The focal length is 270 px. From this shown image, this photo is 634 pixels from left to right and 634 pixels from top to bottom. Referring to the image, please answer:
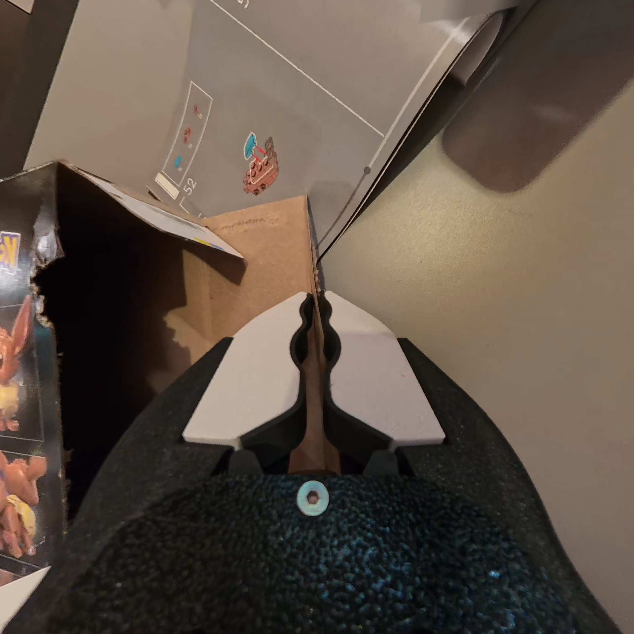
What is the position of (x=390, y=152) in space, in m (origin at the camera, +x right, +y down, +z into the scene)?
(0.033, -0.073, 0.118)

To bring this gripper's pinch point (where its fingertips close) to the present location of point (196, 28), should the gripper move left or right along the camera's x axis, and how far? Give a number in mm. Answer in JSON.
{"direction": "left", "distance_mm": 63}

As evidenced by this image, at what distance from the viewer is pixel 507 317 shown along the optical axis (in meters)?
0.12

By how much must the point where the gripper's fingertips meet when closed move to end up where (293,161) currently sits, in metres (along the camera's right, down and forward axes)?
(-0.012, -0.072, -0.002)

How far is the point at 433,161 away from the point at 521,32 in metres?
0.06

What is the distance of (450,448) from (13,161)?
0.36 m

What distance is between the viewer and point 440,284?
0.13 meters

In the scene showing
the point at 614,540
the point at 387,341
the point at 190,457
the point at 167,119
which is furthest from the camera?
the point at 167,119

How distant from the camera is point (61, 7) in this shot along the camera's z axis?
19.4 centimetres

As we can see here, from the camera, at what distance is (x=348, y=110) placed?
0.12 meters

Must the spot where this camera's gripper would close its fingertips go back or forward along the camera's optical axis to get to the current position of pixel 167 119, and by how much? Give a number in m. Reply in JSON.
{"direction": "forward", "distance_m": 0.030}

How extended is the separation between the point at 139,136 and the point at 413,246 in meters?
0.20

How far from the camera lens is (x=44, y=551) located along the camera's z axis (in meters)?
0.11

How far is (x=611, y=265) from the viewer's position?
0.11 m

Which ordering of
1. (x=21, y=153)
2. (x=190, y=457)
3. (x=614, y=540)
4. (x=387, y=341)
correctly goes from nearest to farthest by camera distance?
(x=190, y=457) → (x=387, y=341) → (x=614, y=540) → (x=21, y=153)

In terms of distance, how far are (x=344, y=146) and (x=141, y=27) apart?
0.17m

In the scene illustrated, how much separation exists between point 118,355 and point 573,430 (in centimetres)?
26.5

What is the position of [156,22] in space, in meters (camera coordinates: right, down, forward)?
(-0.103, -0.189, 0.171)

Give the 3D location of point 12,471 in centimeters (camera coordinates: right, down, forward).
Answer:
(-12.8, 6.5, 11.2)

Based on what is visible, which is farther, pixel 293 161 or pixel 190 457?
pixel 293 161

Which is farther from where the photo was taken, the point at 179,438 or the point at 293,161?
the point at 293,161

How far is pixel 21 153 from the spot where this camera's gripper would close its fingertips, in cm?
27.8

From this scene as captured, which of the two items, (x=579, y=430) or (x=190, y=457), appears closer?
(x=190, y=457)

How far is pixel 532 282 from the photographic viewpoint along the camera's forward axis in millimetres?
121

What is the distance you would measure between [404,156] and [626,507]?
0.19 meters

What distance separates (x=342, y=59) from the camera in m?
0.11

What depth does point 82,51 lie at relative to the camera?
190mm
